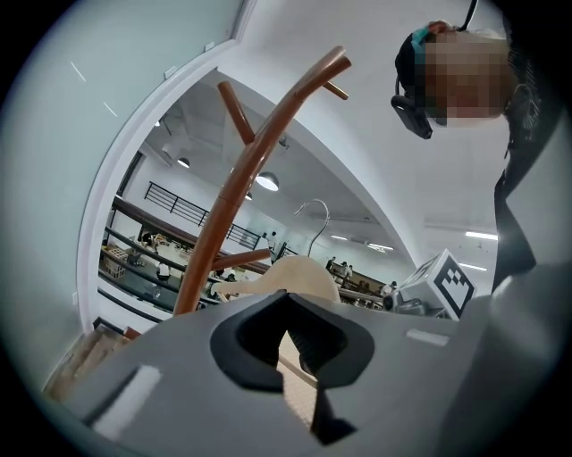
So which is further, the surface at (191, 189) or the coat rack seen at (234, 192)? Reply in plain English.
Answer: Between the surface at (191, 189) and the coat rack seen at (234, 192), the more distant from the lens is the surface at (191, 189).
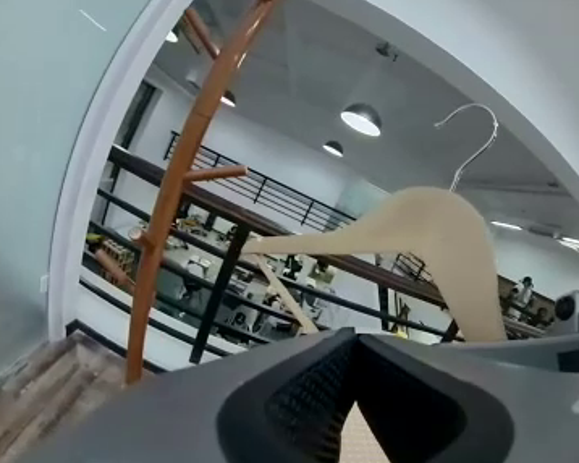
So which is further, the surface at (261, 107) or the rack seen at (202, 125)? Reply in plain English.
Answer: Between the surface at (261, 107) and the rack seen at (202, 125), the more distant from the lens is the surface at (261, 107).
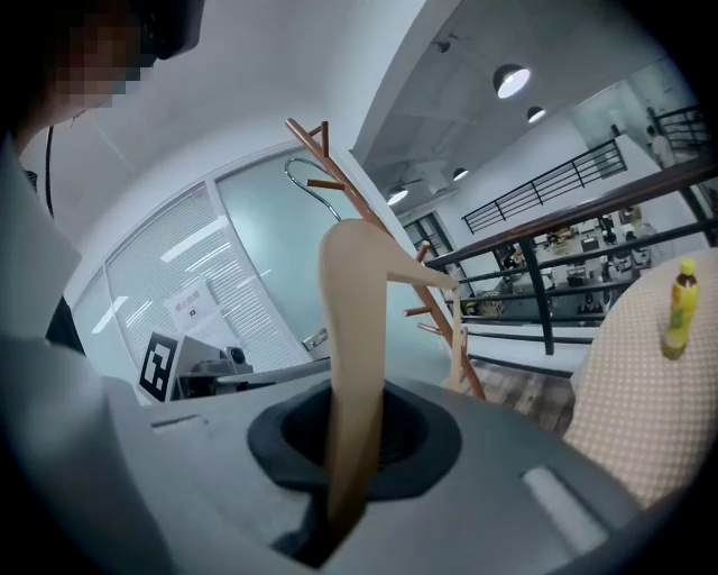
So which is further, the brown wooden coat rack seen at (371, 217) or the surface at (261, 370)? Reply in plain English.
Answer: Between the brown wooden coat rack seen at (371, 217) and the surface at (261, 370), the more distant from the lens is the surface at (261, 370).
